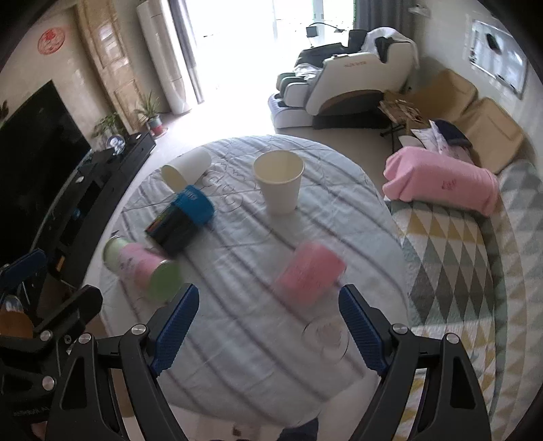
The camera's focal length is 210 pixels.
Q: Which lies at the greater depth: the pink towel near x=441, y=185 or the round table near x=237, y=325?
A: The pink towel
Q: Is the white paper cup near x=280, y=185 nearer to the camera than point x=115, y=199, or the other way round?
A: The white paper cup near x=280, y=185
Q: Is the pink cup near x=310, y=272 set back farther from the camera than point x=147, y=146? Write 1 for yes and 0 for no.
A: 0
Q: If I'm looking through this camera, how far away is point x=214, y=175? A rough figure will do. Spell it out.
A: Forty-one centimetres
Q: Which one is farther, camera-wise: point x=249, y=127 or point x=334, y=397?
A: Point x=249, y=127
Q: distance camera point x=190, y=221
A rough figure will do. Spell it out.
A: Thirty centimetres
Q: Can you tell how far point x=91, y=194 is from the camera? A rough figure will do. Spell it out.
A: One hundred nineteen centimetres
